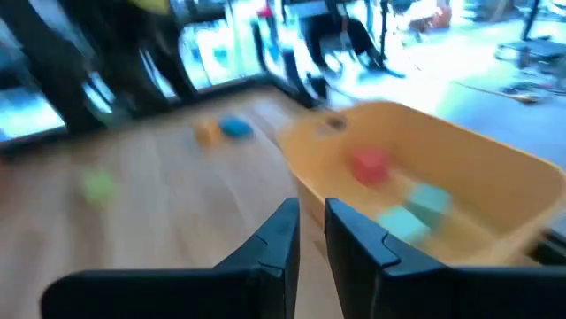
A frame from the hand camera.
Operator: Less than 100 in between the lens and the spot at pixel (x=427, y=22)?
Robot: No.
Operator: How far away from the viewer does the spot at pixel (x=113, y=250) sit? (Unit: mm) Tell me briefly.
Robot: In this image, the depth of the spot at pixel (x=113, y=250) is roughly 276 mm.
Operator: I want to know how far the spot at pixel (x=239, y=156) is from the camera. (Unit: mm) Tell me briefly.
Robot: The spot at pixel (x=239, y=156) has a depth from the camera of 396 mm.
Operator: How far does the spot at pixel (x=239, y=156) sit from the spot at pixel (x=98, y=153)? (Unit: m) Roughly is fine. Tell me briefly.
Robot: The distance from the spot at pixel (x=98, y=153) to the spot at pixel (x=239, y=156) is 0.22 m.
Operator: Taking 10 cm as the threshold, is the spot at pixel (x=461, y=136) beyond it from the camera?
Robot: Yes.
